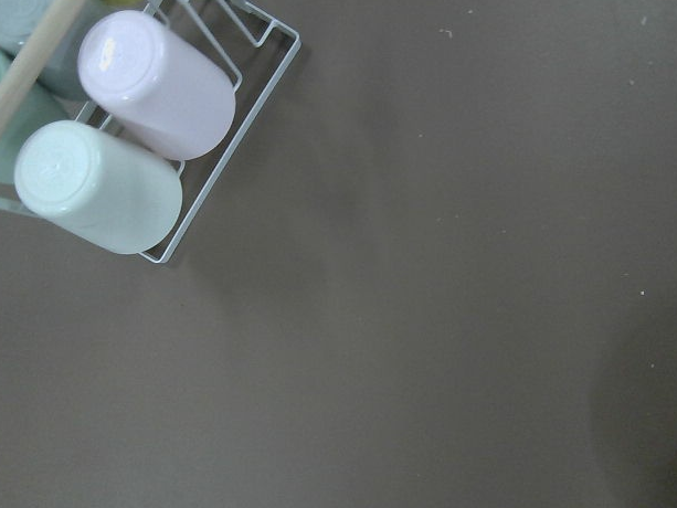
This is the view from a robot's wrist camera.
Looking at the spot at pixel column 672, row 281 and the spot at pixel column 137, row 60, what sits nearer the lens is the spot at pixel column 137, row 60.
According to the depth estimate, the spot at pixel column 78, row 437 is 0.445 m from the camera.
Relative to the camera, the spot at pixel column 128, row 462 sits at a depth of 0.442 m.
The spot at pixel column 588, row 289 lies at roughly 0.430 m from the camera.
